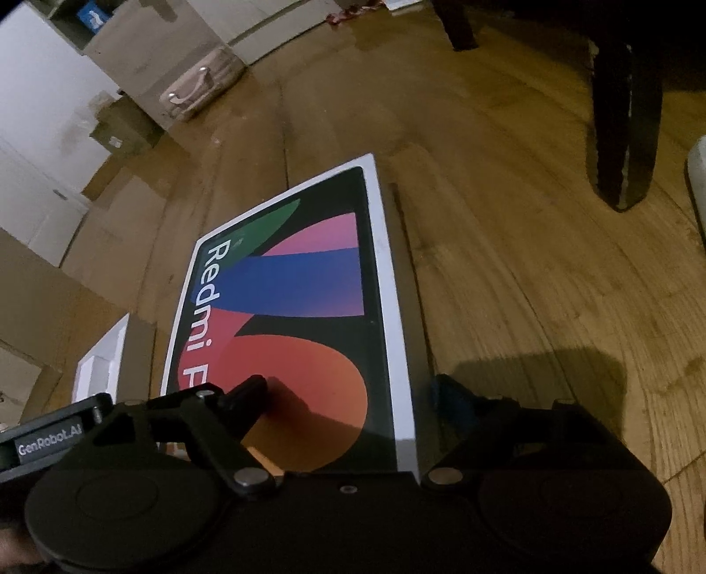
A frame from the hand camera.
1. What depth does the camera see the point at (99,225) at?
88.5 cm.
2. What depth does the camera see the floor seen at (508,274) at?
16.6 cm.
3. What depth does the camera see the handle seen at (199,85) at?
77.3 cm.
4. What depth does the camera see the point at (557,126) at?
19.3 cm.
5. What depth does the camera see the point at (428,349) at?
17.0 cm.
